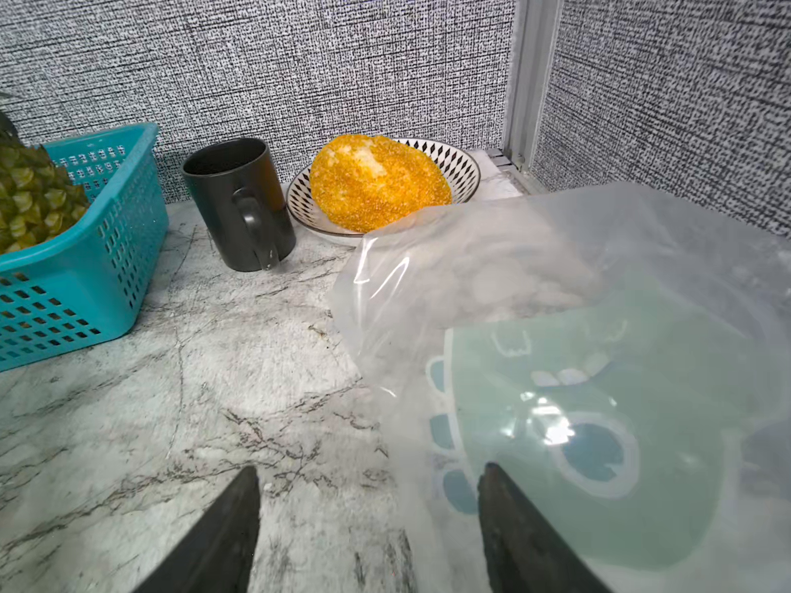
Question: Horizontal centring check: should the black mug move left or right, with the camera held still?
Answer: Right

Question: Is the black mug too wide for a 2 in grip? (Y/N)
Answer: Y

